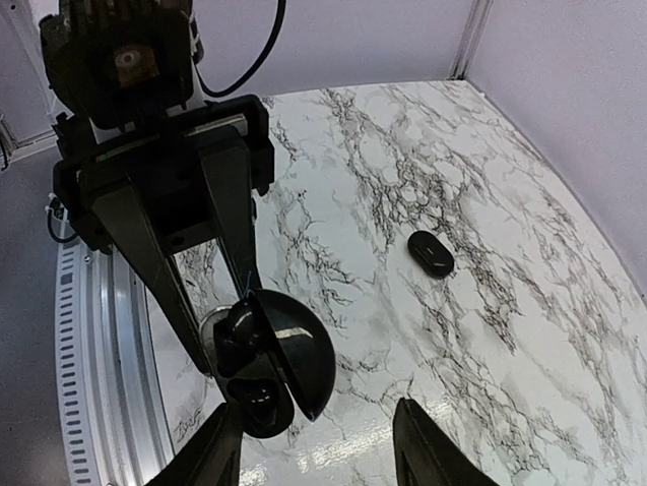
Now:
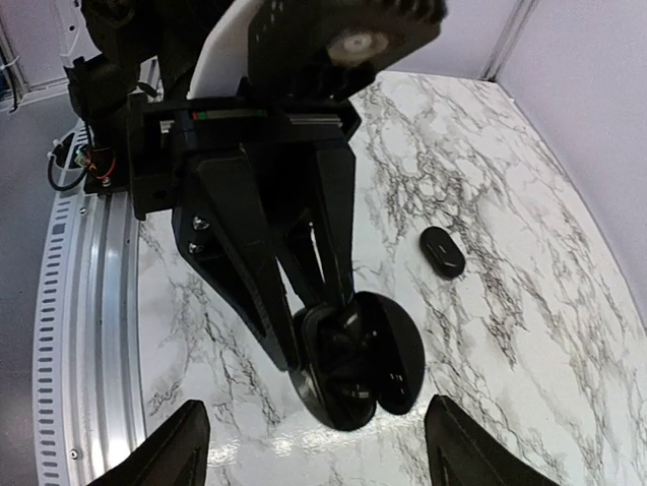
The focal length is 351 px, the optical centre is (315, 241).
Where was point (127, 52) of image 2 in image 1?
moved
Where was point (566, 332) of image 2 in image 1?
[561, 312]
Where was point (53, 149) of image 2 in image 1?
[49, 203]
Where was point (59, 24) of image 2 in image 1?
[39, 84]
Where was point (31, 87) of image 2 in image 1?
[19, 144]
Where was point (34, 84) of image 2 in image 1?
[21, 140]
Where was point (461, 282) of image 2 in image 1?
[453, 279]
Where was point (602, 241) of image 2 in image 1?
[587, 218]
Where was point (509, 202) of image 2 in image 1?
[490, 196]
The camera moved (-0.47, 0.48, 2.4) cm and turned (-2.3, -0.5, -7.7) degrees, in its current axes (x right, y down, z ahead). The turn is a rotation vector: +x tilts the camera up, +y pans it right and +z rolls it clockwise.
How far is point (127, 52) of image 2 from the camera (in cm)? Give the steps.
In image 1: it moved, so can't triangulate
Estimated depth ~ 17.3 cm
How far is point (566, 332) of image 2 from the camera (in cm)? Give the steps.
In image 1: (561, 312)
Lens distortion: too large to triangulate
Estimated depth ~ 36.5 cm
